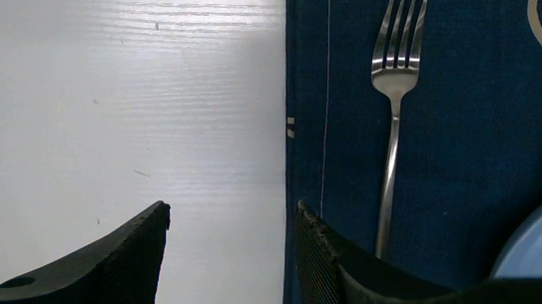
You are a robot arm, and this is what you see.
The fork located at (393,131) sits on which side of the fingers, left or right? right
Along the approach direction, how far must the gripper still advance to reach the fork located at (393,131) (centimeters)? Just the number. 8.5
